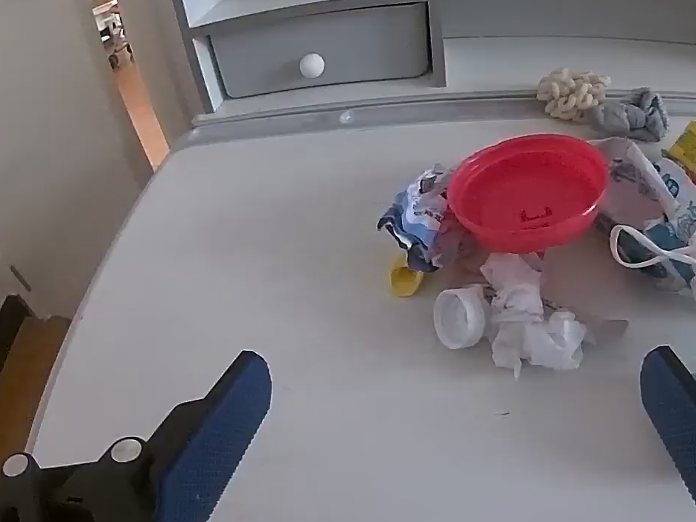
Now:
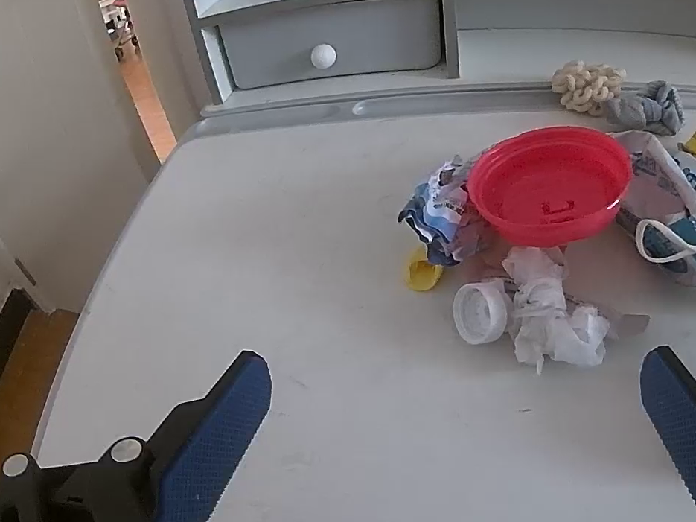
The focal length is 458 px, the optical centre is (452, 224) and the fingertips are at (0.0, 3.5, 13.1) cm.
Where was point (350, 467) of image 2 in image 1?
[336, 468]
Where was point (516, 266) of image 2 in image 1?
[494, 272]
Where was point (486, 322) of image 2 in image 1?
[464, 327]
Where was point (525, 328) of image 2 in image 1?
[502, 332]
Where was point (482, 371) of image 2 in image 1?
[464, 374]
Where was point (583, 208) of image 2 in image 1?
[561, 214]
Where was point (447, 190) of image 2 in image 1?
[427, 197]
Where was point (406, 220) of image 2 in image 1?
[385, 227]
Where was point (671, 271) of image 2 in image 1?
[651, 276]
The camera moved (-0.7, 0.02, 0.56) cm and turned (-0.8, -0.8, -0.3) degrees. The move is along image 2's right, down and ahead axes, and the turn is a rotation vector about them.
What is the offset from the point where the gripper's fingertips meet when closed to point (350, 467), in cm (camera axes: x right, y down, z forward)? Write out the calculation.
Match in image 1: (336, 468)
Lens distortion: too large to triangulate
Depth by eye ≈ 18.5 cm
Right of the camera ≈ -4.7 cm
Down from the camera ≈ 11.1 cm
From the fingertips = (right, down, depth) − fingertips = (-4.7, 11.1, 18.5) − (0.0, 3.5, 13.1) = (-4.7, 7.6, 5.4) cm
Is that point where the fingertips would close? no
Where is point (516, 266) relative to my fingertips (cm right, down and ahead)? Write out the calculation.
Match in image 1: (494, 272)
Lens distortion: small
With the camera's turn undone = (494, 272) rotated by (0.8, 0.8, 0.3) degrees = (500, 266)
Shift in x = 500 − 516 = -16 px
Pixels from centre = 500 − 452 = 48 px
Depth = (focal length × move right − pixels from centre × move ahead) / shift = (458 × (-0.7) − 48 × 0.56) / (-16) = (-320.6 − 26.88) / (-16) = -347.48 / (-16) = 21.7 cm
Right of the camera = (x − centre x) × depth / focal length = (516 − 452) × 21.7 / 458 = 3.0 cm
Down from the camera = (y − centre y) × depth / focal length = (266 − 224) × 21.7 / 458 = 2.0 cm
From the fingertips = (right, down, depth) − fingertips = (3.0, 2.0, 21.7) − (0.0, 3.5, 13.1) = (3.0, -1.5, 8.6) cm
Is that point where the fingertips would close? no
